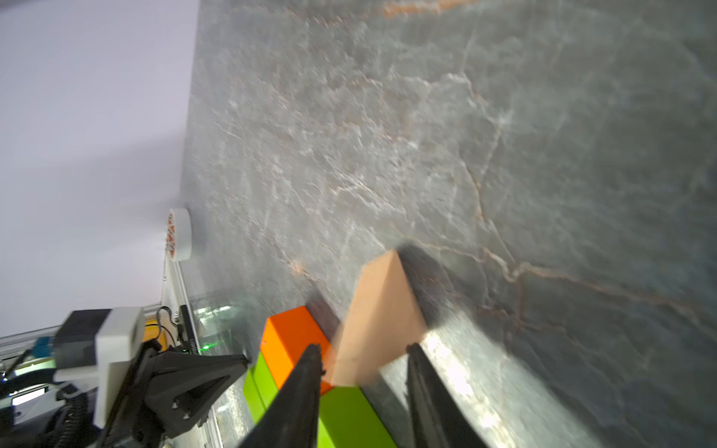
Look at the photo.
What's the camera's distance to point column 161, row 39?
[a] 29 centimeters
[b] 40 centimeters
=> b
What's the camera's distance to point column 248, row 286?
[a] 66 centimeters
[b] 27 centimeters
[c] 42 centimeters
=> b
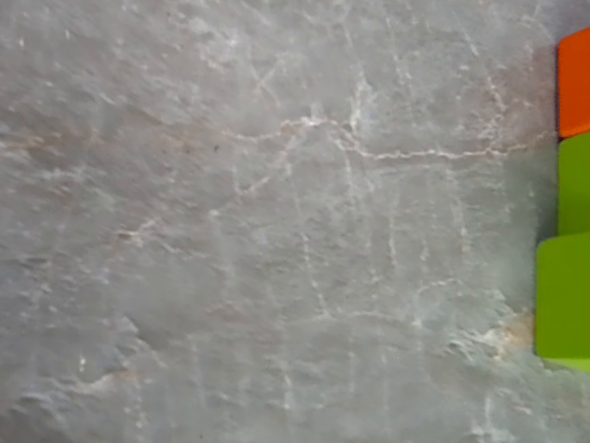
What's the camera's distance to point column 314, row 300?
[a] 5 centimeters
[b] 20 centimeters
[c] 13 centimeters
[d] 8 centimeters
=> c
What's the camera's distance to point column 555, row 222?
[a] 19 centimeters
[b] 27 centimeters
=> a
